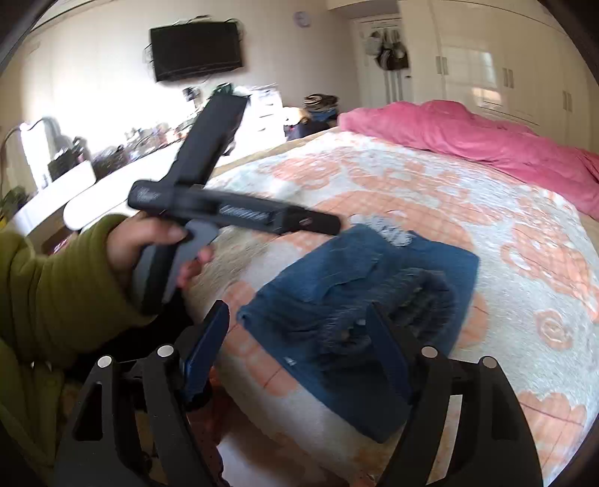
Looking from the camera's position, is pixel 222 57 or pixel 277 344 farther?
pixel 222 57

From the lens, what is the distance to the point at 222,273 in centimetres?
30.8

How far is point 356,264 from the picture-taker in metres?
0.222

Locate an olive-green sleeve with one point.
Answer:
(49, 300)

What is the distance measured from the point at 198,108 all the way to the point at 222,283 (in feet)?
5.573

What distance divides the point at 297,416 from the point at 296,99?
261.5 cm

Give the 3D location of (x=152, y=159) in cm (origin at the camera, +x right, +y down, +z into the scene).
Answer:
(-84.2, -50.7, 107.3)

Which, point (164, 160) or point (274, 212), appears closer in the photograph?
point (274, 212)

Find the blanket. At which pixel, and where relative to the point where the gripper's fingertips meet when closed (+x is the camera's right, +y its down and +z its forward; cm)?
(467,209), offset (32.6, -10.6, 22.0)

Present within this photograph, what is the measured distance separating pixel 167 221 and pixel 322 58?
3062 mm

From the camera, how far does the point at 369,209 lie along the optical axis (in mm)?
393

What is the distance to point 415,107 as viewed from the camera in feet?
2.331

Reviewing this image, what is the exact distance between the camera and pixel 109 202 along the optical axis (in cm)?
93.8

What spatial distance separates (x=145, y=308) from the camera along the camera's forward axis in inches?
6.85

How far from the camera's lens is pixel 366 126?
87.1 cm

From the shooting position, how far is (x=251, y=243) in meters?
0.348

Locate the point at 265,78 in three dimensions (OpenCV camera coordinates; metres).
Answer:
(-0.310, -1.598, 1.748)

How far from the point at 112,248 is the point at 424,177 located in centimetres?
61.4

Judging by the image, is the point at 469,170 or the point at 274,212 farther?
the point at 469,170
